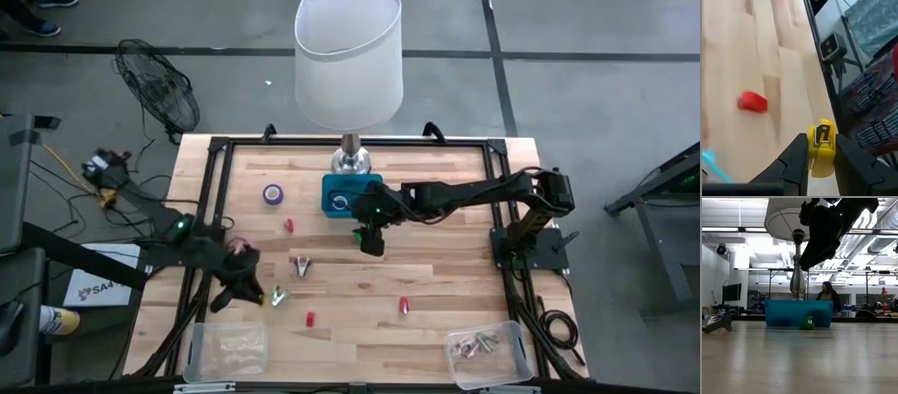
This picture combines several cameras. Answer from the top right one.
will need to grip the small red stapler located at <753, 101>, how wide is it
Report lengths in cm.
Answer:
roughly 2.5 cm
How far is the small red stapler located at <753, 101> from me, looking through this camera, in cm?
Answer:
roughly 25.7 cm
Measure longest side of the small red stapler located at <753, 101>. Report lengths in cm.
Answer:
roughly 3.8 cm
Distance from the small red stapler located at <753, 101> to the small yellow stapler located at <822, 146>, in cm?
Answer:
roughly 18.1 cm
